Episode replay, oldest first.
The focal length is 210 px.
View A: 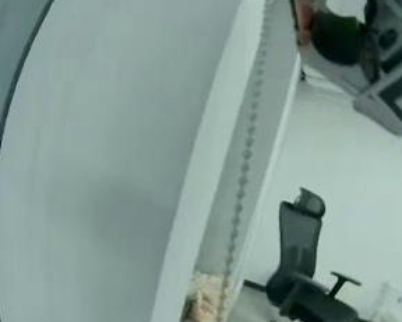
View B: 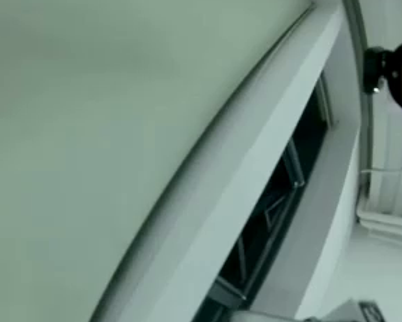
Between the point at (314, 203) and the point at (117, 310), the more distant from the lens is the point at (314, 203).
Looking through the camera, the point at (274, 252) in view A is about 2159 mm away.
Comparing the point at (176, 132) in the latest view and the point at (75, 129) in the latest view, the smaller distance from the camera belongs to the point at (75, 129) in the latest view.
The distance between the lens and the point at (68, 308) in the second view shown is 209 mm.
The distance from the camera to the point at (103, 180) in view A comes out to 201 mm.
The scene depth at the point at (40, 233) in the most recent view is 211 mm.
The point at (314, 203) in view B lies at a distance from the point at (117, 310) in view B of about 1096 mm.
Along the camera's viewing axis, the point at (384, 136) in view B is 1348 mm out.
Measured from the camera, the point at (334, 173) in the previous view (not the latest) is 2156 mm away.
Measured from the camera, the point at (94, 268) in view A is 187 mm away.
